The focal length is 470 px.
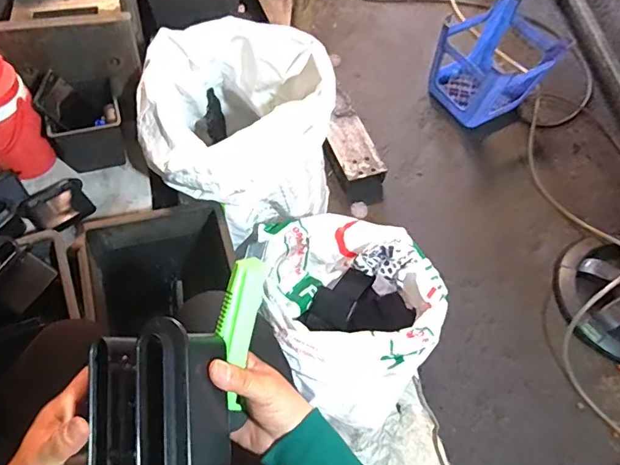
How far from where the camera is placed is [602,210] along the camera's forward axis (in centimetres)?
158.3

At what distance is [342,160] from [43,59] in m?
0.898

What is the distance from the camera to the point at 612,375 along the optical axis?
1.309 m

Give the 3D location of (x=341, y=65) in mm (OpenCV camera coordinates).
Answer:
(97, -594, 1803)

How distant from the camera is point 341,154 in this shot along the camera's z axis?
1.515 meters

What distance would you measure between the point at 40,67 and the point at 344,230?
0.675 metres

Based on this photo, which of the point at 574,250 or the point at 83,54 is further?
the point at 574,250

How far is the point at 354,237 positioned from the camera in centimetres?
103.7

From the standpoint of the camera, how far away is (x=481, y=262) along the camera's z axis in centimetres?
147.6

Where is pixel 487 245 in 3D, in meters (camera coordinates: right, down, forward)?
(0.518, 0.050, 1.498)

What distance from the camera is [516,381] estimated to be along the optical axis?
1266 mm

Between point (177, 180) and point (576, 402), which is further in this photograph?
point (576, 402)

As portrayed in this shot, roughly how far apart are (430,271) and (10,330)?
0.794 metres

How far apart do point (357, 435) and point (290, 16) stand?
1.309 metres

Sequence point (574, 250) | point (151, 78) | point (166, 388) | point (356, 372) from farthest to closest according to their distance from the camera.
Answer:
point (574, 250) → point (356, 372) → point (151, 78) → point (166, 388)

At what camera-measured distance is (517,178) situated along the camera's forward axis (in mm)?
1626

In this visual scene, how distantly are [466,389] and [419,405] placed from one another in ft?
0.399

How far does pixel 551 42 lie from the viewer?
1655mm

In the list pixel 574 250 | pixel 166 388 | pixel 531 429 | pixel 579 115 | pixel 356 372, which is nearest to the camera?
pixel 166 388

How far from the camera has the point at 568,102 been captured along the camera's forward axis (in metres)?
1.829

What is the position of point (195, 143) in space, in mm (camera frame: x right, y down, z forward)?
(-201, -150, 802)

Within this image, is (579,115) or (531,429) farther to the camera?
(579,115)

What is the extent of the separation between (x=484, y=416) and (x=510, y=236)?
1.842 feet
